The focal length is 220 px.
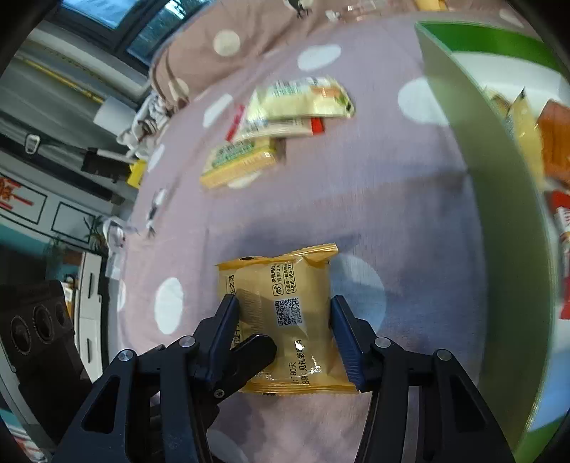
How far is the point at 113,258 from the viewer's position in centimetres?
71.2

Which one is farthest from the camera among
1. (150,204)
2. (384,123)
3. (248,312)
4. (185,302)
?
(150,204)

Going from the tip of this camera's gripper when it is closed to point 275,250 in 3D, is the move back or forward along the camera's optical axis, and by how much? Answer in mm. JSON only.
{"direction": "forward", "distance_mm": 43}

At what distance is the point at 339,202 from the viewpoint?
155 mm

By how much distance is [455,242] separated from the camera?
10.2 centimetres

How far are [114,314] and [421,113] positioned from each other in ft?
6.729

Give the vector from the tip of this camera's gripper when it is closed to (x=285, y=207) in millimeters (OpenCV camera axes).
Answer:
(1, -66, 51)

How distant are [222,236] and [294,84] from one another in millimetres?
169

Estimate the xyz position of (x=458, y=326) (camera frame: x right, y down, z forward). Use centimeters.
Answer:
(9.8, 4.6, 8.8)

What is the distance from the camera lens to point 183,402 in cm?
4.6

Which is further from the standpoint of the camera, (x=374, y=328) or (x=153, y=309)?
(x=153, y=309)

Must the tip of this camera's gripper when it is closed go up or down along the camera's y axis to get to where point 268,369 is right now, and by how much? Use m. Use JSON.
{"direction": "down", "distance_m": 0.030}

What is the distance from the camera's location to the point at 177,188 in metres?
0.297

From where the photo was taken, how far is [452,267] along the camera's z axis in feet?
0.328

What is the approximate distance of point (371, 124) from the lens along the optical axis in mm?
157

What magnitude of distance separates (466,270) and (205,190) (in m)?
0.272

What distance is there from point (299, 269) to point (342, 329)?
0.037 meters

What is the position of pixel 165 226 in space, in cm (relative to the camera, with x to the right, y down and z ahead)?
(-16.9, -2.4, 28.2)

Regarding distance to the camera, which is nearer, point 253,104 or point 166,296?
point 253,104

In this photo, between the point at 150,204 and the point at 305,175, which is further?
the point at 150,204

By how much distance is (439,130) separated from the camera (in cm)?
12.2

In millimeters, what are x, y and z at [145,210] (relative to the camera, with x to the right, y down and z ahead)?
(-258, -62, 351)

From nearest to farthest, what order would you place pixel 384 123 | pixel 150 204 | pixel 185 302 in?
1. pixel 384 123
2. pixel 185 302
3. pixel 150 204

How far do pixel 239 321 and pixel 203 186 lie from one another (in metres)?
0.201

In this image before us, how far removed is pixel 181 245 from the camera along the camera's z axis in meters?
0.248

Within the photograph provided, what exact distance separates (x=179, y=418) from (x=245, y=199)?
19.3 centimetres

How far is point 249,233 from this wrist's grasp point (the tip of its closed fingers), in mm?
85
